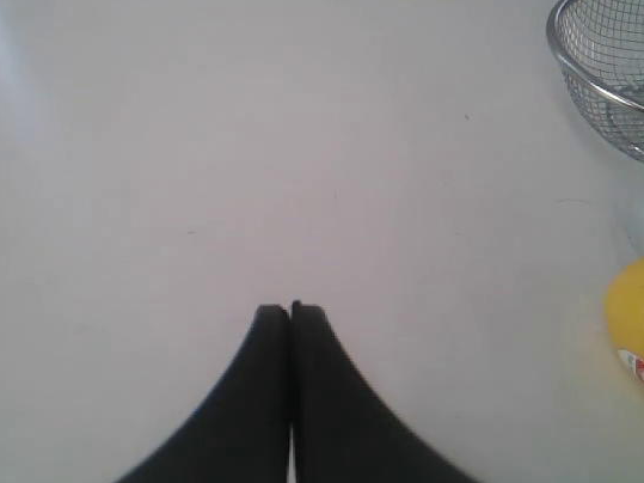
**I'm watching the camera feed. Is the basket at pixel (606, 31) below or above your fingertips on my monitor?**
Above

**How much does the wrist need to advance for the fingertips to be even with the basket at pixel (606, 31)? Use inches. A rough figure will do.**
Around 13 inches

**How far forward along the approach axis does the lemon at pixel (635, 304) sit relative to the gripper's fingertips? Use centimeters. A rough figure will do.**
Around 10 centimeters

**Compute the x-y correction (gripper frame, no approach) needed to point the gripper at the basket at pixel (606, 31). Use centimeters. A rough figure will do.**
22 centimeters to the right; 3 centimeters up

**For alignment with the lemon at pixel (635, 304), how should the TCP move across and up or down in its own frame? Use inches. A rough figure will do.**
5 inches to the right; 2 inches down

